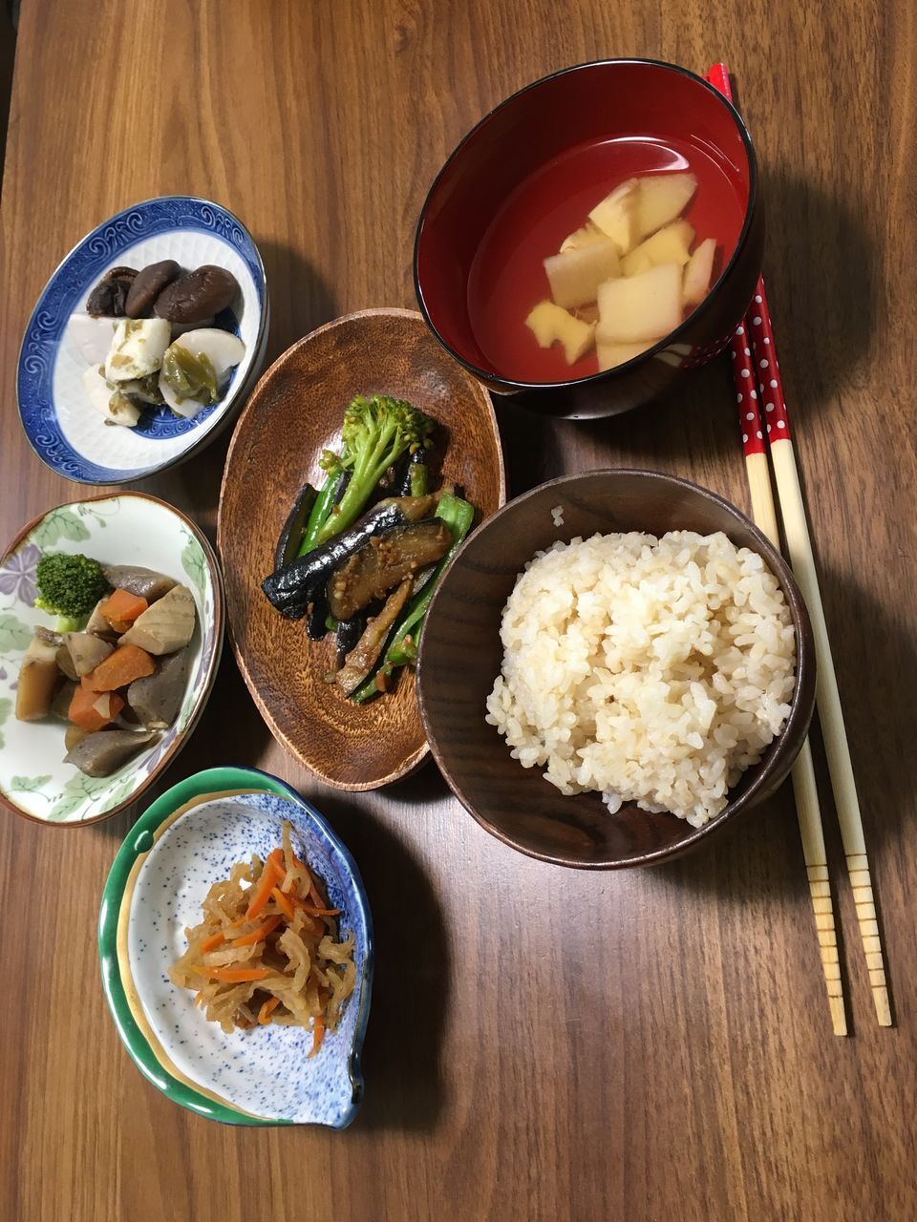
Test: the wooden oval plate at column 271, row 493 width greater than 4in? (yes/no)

No.

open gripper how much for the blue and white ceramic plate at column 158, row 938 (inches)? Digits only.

2.7

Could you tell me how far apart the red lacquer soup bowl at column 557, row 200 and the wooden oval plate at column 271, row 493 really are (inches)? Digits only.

4.1

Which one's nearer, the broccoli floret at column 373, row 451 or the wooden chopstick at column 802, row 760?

wooden chopstick

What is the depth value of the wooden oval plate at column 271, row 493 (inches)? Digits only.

13.0

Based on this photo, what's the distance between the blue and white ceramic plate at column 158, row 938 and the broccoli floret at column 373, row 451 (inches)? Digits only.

5.4

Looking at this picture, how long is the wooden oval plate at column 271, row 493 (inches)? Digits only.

4.6

